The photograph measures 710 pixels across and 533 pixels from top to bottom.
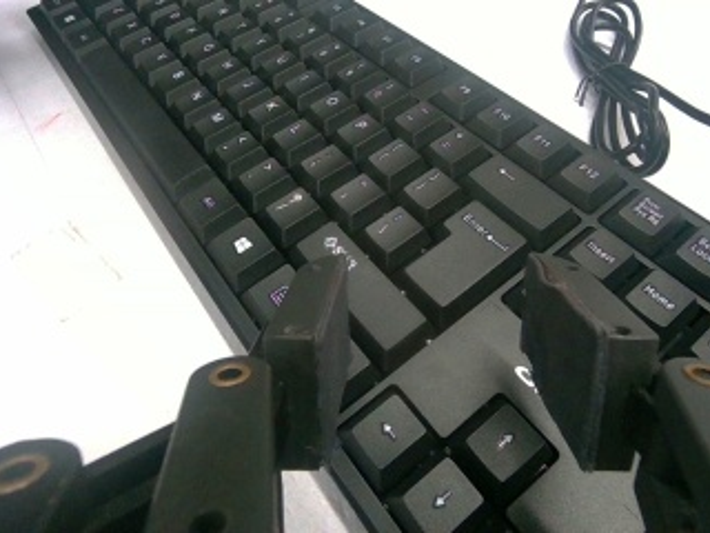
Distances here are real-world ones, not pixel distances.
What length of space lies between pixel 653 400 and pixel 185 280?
0.147 m

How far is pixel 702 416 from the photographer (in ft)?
0.179

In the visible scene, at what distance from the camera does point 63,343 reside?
0.163 metres

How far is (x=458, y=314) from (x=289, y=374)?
68 mm

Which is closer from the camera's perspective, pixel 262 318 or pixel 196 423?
pixel 196 423

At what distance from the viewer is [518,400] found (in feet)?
0.379

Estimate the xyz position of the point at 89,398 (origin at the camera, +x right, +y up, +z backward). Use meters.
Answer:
(-0.079, -0.040, -0.151)

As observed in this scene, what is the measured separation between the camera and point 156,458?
6.6 centimetres

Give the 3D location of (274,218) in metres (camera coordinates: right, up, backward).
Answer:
(-0.025, 0.015, -0.154)

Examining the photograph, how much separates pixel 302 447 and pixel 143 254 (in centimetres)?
12.8

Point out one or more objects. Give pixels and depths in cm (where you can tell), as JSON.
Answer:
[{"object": "keyboard", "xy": [291, 123], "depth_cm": 18.1}, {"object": "coiled cable", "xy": [620, 76]}, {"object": "Enter key", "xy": [435, 276], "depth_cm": 13.4}]

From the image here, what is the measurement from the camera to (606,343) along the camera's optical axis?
0.067 metres

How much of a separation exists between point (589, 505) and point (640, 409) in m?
0.047

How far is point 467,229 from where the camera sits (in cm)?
14.1

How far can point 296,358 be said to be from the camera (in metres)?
0.074

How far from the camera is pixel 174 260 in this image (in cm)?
17.7

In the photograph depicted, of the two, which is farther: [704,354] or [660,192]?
[660,192]

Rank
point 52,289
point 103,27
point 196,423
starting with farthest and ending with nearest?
point 103,27
point 52,289
point 196,423
